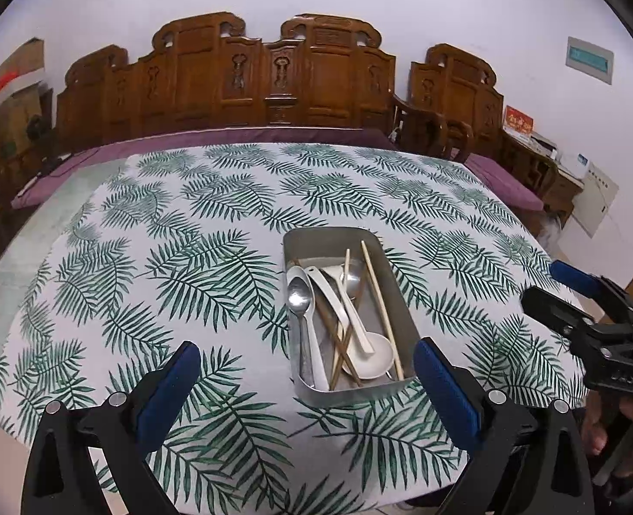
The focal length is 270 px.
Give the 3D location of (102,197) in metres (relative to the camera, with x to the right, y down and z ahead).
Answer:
(-0.507, -0.149, 0.469)

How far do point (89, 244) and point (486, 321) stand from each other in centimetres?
67.5

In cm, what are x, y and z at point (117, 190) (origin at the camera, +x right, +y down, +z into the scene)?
(-47.5, -16.7, 49.2)

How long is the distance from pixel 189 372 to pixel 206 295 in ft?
0.761

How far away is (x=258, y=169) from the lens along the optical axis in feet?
1.897

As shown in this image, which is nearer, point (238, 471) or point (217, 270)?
point (238, 471)

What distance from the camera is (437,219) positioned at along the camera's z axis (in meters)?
0.499

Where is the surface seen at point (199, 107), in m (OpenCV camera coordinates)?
(-0.602, -0.794, 1.133)

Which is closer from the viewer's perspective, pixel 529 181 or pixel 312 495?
pixel 312 495

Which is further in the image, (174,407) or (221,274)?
(221,274)

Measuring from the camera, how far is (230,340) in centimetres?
27.3

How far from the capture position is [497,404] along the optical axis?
0.203 ft

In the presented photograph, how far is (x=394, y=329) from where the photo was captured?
287 mm

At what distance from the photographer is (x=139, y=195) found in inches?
18.79

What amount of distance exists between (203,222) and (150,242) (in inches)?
3.91

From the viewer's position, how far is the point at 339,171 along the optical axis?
1.977 ft

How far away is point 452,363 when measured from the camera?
0.272 meters

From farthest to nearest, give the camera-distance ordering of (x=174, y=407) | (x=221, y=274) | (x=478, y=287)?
(x=478, y=287), (x=221, y=274), (x=174, y=407)

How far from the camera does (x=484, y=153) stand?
1.387 meters

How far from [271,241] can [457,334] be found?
29.7 centimetres

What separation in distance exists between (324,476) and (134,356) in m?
0.238

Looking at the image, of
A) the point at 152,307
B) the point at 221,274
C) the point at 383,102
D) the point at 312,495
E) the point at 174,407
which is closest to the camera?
the point at 174,407

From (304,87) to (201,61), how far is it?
1.896ft
